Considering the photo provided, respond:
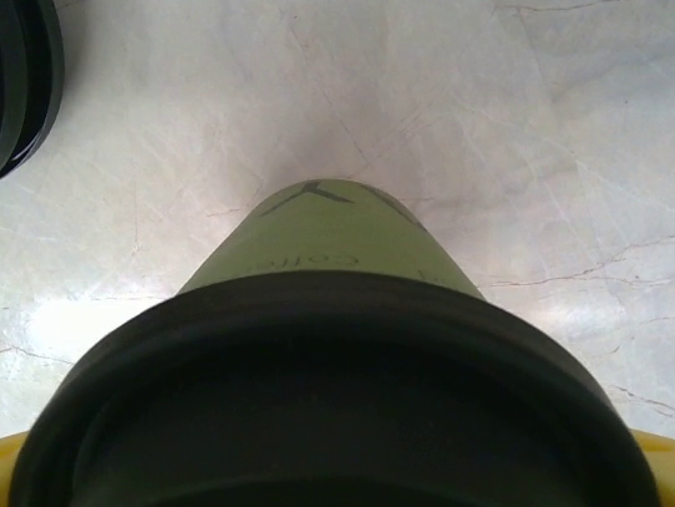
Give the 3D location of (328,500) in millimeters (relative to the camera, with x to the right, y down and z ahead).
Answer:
(-1, 23, 46)

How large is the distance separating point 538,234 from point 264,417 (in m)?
0.138

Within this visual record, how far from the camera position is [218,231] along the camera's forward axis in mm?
163

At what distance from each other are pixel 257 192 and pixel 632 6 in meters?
0.118

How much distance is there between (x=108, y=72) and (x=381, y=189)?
0.090 metres

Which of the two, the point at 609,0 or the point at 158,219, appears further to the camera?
the point at 158,219

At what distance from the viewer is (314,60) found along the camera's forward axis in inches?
5.59

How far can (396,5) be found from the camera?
0.449 feet

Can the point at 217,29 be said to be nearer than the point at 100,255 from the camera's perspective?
Yes

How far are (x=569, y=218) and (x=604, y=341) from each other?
52 millimetres

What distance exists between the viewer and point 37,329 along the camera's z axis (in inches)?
6.98

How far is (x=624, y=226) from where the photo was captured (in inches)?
6.42

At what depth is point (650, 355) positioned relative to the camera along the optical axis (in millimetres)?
184

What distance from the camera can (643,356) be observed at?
7.23 inches

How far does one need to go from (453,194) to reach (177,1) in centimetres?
9.9

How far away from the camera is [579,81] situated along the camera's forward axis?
145 mm

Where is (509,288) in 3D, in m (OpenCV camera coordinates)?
(0.059, 0.012, 0.172)

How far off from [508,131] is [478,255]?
0.135 ft

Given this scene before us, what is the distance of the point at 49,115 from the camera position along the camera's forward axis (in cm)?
12.8

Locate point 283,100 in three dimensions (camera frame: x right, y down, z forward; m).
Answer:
(-0.016, -0.046, 0.146)
